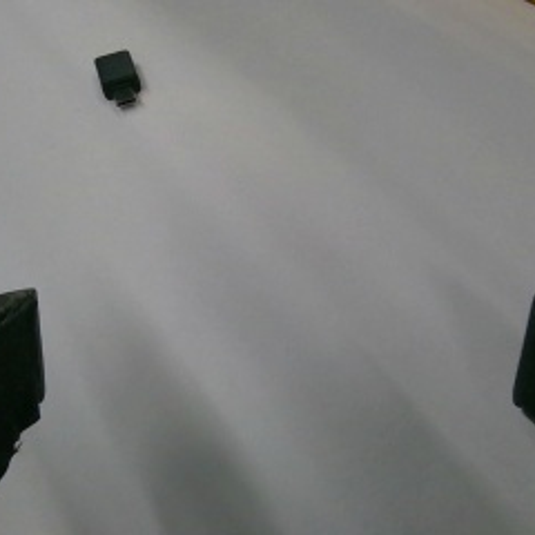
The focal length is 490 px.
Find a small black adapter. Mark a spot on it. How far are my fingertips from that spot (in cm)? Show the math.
Where the fingertips would meet: pixel (267, 295), depth ≈ 11.2 cm
Small black adapter: pixel (119, 79), depth ≈ 18.0 cm
Forward = object depth − fingertip depth = 18.0 − 11.2 = 6.8 cm
Right of the fingertips ≈ -5.0 cm
Down from the fingertips ≈ -7.7 cm
Total distance = √(forward² + right² + down²) = √(6.8² + (-5.0)² + (-7.7)²) = 11.4 cm
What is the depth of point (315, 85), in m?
0.184
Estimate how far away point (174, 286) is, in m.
0.143
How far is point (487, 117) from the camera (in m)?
0.171
